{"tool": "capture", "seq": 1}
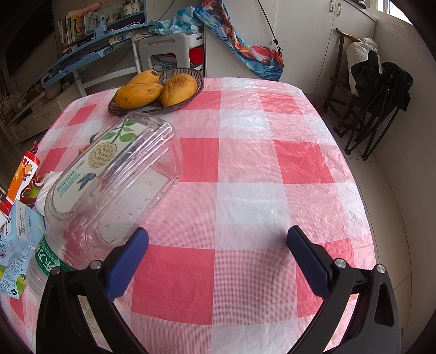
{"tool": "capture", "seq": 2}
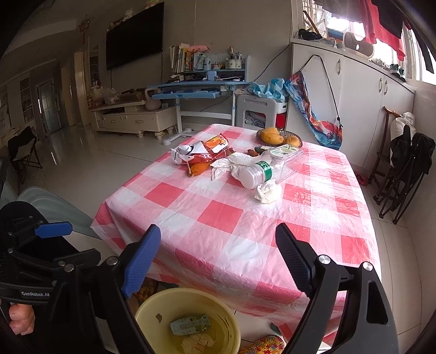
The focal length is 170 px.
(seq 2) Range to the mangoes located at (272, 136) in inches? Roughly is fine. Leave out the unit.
18
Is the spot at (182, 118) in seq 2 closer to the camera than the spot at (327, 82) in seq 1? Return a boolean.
False
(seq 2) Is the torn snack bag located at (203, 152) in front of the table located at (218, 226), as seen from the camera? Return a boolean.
False
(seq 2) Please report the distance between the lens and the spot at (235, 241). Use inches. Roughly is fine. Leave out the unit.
8
